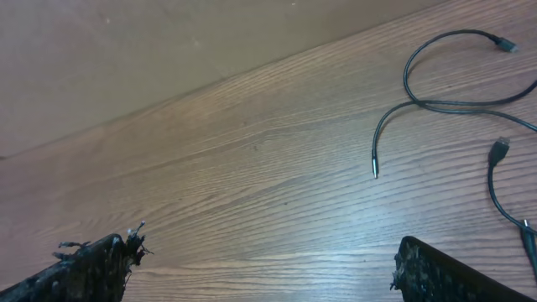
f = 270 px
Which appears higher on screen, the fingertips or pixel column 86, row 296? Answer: The fingertips are higher in the camera image.
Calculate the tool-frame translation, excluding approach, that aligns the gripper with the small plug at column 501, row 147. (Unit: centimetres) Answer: Move the gripper 31.5 centimetres right and 7.6 centimetres down.
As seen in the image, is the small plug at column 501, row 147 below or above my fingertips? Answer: The small plug at column 501, row 147 appears above the fingertips in the image.
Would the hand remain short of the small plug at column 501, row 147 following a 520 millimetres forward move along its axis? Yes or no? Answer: no
